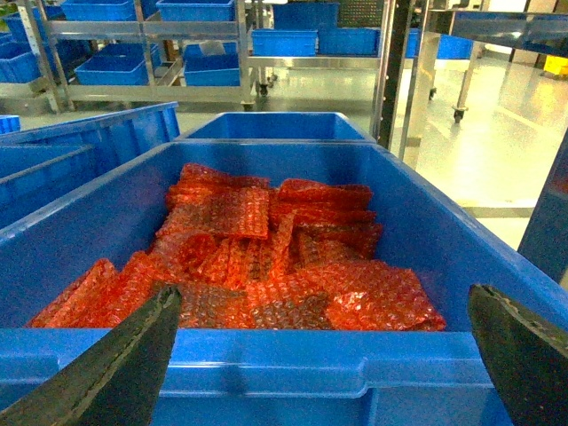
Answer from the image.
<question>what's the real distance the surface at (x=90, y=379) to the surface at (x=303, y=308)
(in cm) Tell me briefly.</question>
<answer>Around 24.0 centimetres, point to point.</answer>
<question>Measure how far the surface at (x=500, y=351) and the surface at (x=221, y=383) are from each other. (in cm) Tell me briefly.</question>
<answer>Looks like 10.3 centimetres.</answer>
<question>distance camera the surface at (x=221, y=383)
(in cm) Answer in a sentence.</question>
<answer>The camera is 14.4 centimetres from the surface at (x=221, y=383).</answer>
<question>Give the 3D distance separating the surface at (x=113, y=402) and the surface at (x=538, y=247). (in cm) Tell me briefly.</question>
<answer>Approximately 33.4 centimetres.</answer>
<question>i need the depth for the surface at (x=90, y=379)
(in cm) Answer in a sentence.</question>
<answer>It's 6.6 centimetres away.</answer>
